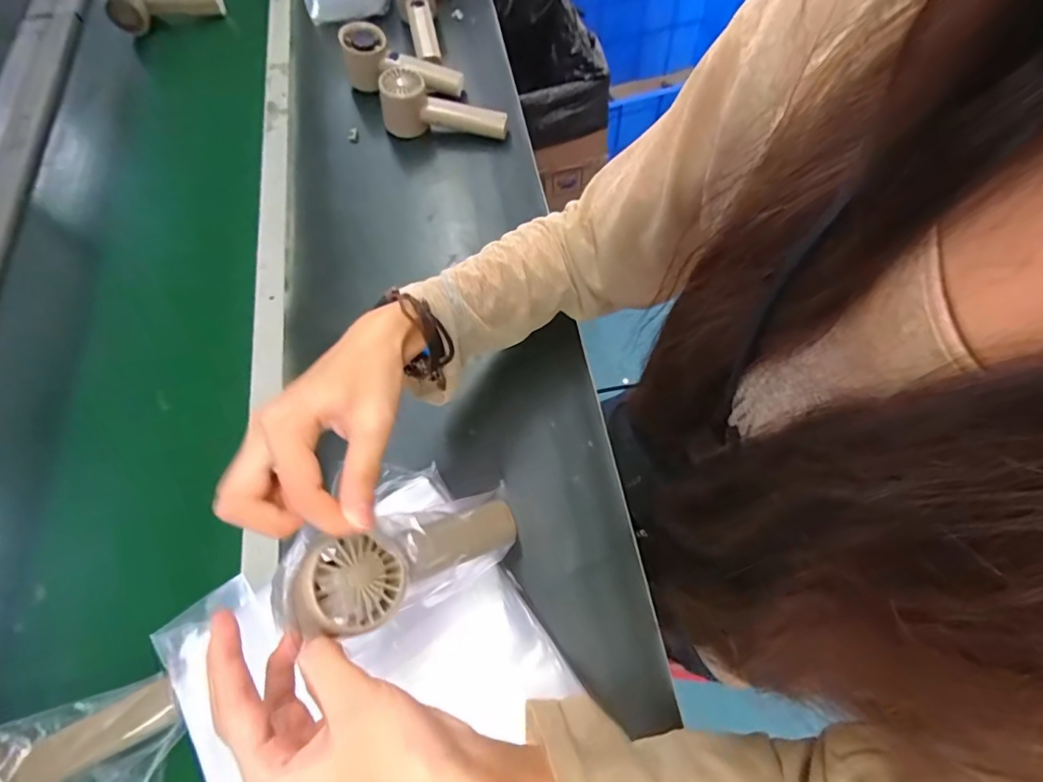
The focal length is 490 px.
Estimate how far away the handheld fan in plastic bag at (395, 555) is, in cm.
30.5
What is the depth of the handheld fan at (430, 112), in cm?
61.8
